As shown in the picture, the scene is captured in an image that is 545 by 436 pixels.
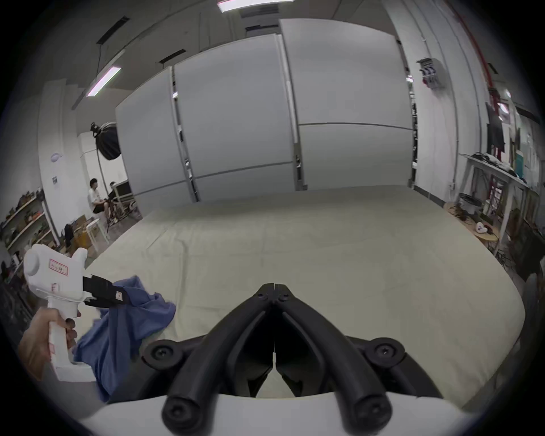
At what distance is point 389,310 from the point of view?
0.257 m

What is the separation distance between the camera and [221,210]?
2.916ft

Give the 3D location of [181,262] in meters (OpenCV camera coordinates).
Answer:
(-0.330, 0.162, 0.512)

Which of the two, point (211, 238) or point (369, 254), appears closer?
point (369, 254)

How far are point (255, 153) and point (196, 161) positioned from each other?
580mm

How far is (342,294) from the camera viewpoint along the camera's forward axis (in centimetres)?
33.1

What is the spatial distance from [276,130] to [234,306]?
4.181 feet

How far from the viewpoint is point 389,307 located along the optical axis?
26.4cm

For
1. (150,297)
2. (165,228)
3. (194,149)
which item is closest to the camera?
(150,297)

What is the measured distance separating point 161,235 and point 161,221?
0.227m

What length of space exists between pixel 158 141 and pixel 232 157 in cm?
83.9

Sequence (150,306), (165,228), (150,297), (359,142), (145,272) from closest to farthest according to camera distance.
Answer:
(150,306) → (150,297) → (145,272) → (165,228) → (359,142)

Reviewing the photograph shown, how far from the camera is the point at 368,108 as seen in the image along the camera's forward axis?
1010 millimetres

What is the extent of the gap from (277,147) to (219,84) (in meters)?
0.774

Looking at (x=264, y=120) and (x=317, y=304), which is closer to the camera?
(x=317, y=304)

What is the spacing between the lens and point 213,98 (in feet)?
3.556

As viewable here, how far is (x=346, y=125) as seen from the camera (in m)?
1.110

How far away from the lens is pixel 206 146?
1.290 metres

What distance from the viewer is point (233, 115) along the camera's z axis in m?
1.158

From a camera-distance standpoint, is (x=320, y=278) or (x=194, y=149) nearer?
(x=320, y=278)

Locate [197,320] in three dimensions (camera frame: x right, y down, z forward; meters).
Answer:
(-0.181, 0.248, 0.316)

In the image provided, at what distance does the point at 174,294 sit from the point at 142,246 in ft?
1.488

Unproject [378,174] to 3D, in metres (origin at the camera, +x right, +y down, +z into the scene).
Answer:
(1.000, -0.406, 1.272)
